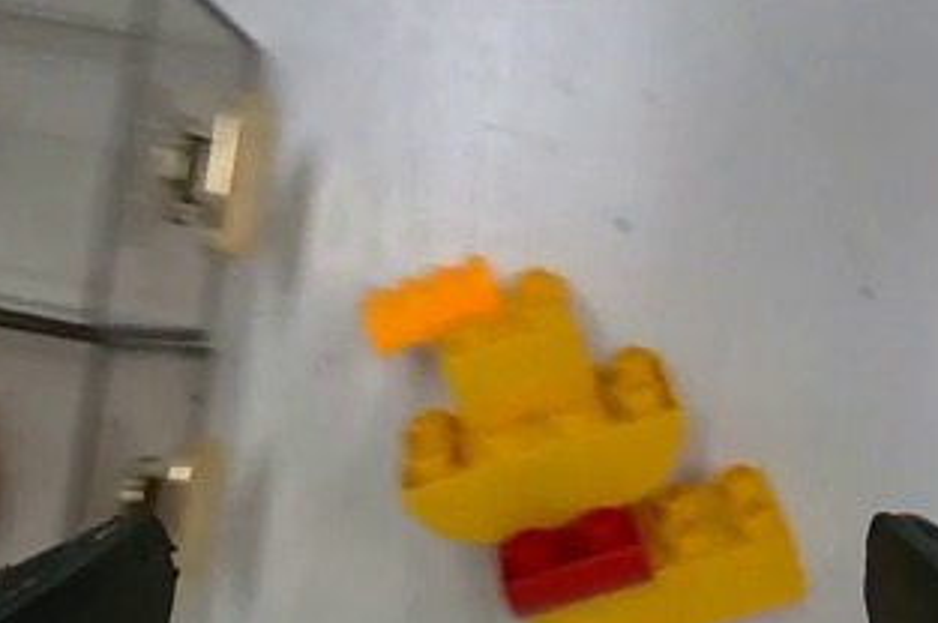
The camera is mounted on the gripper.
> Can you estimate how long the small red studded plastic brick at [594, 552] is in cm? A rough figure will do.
about 3 centimetres
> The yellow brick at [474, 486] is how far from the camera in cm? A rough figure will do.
about 25 centimetres
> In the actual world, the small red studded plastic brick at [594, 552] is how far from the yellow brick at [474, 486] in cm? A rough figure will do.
about 3 centimetres
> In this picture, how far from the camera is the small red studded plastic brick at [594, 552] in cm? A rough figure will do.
about 25 centimetres
